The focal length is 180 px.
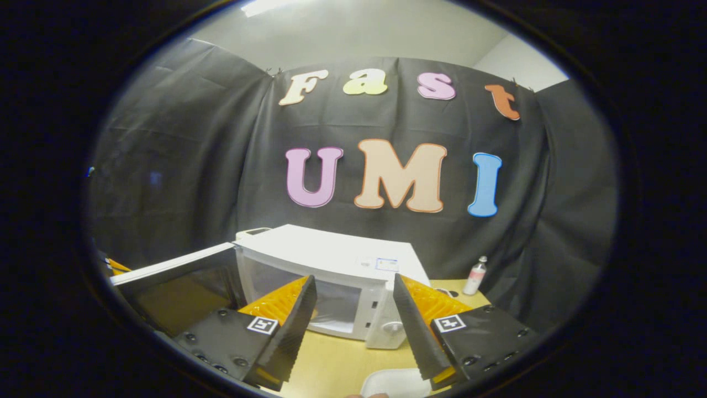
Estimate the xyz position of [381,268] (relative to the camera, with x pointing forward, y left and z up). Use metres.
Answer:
(0.328, -0.054, -0.148)

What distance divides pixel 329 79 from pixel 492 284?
156.4 cm

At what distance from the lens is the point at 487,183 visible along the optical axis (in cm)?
61.4

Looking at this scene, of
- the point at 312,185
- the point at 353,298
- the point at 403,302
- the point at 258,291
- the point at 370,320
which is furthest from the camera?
the point at 312,185

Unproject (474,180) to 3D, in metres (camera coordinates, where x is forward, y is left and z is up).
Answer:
(0.633, -0.517, 0.109)

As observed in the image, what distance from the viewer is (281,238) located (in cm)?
42.9

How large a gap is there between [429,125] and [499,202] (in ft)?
1.665

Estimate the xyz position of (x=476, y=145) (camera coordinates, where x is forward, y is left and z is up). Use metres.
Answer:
(0.616, -0.547, 0.294)

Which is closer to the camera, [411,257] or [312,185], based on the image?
[411,257]

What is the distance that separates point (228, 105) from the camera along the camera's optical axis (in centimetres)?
70.0

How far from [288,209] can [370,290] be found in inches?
26.03

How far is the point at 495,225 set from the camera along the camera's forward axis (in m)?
0.615

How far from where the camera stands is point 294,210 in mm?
819

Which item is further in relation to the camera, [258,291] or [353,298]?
[353,298]

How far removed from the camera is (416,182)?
0.693 meters

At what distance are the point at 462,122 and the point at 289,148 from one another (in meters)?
0.855

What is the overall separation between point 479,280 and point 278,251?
0.703 metres

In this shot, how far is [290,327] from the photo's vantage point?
0.068 meters

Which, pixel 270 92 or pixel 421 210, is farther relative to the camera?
pixel 270 92

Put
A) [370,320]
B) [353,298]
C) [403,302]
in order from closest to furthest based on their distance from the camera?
1. [403,302]
2. [370,320]
3. [353,298]

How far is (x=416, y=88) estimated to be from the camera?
666 mm

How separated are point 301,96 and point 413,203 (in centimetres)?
88.9

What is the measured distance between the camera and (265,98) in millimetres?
868
